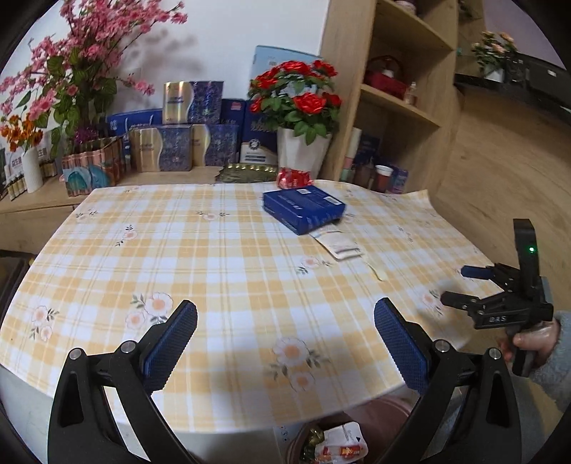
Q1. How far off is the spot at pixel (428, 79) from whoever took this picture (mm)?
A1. 601 mm

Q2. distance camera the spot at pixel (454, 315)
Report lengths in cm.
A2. 28.9 cm

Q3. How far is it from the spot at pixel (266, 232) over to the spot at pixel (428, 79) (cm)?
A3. 95.4 cm

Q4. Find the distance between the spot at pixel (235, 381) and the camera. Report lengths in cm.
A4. 18.2 cm

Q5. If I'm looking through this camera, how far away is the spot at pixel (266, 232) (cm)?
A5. 41.1 cm

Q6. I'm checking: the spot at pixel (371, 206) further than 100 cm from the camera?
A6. No

